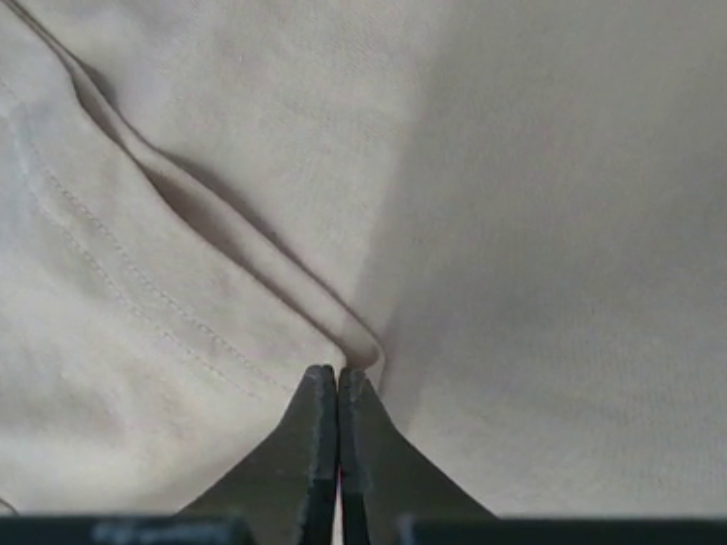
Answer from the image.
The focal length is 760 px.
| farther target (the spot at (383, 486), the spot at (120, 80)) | the spot at (120, 80) |
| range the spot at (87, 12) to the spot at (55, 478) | 12.8 cm |
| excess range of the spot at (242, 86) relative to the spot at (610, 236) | 2.4 cm |
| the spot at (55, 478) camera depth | 21.3 cm |
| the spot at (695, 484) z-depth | 14.4 cm |
